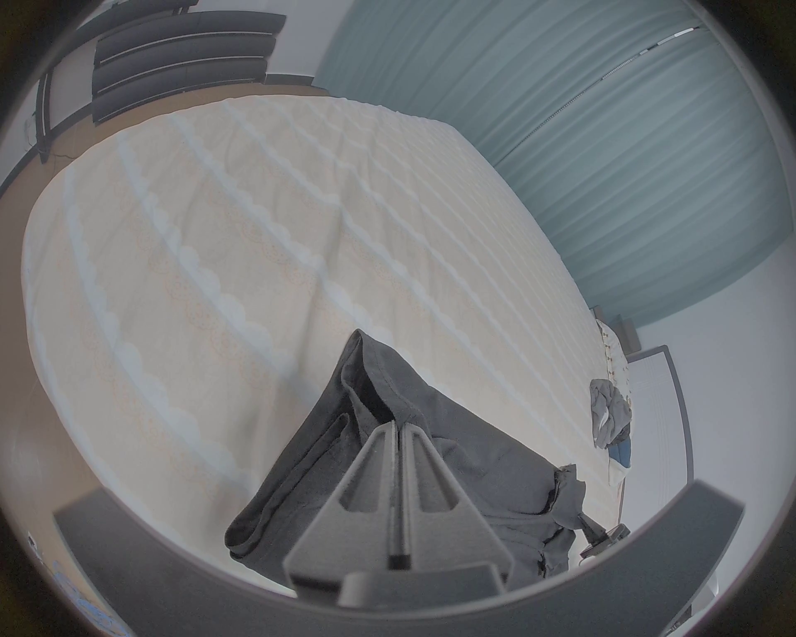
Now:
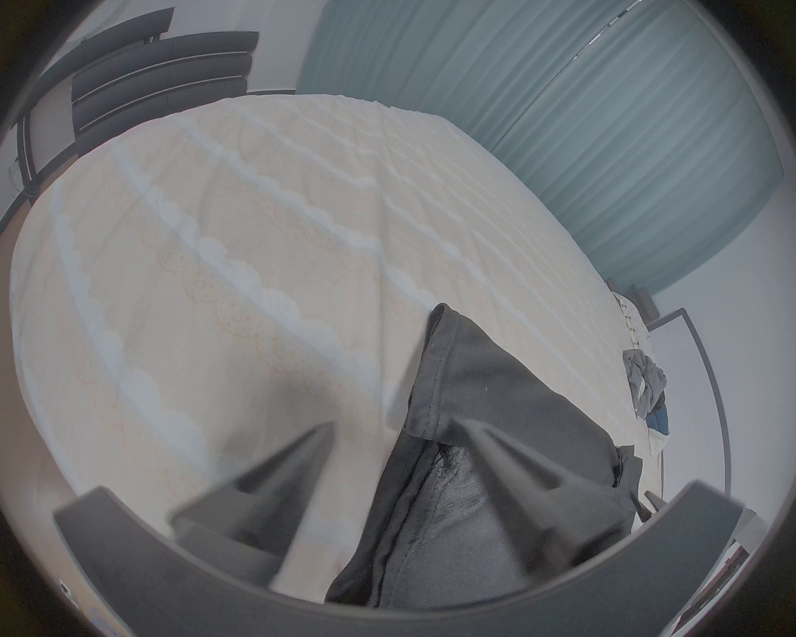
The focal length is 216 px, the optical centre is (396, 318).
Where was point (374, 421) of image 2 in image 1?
[287, 405]
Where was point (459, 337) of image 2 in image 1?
[379, 349]
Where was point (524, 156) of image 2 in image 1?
[528, 174]
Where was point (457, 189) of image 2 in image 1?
[432, 206]
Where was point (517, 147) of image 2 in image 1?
[523, 164]
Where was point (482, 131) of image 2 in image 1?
[490, 144]
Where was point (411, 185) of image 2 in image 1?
[379, 202]
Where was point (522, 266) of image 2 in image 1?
[481, 287]
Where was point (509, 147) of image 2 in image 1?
[515, 163]
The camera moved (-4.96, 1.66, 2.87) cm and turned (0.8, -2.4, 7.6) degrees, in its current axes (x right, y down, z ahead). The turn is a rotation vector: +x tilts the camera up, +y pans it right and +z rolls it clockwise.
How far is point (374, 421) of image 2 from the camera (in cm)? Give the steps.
Same point in image 1: (287, 405)
Lens distortion: too large to triangulate
Estimated depth ≈ 10.5 cm
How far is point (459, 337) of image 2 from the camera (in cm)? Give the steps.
Same point in image 1: (379, 349)
Lens distortion: small
Without the rotation = (379, 349) rotated by (-0.8, 2.4, -7.6) degrees = (392, 353)
Parallax in x = 392 - 459 = -67 px
Pixels from centre = 392 - 396 = -4 px
Depth = (focal length × move right - pixels from centre × move ahead) / parallax = (216 × (-4.96) - (-4) × 2.87) / (-67) = (-1071.36 - (-11.48)) / (-67) = -1059.88 / (-67) = 15.8 cm
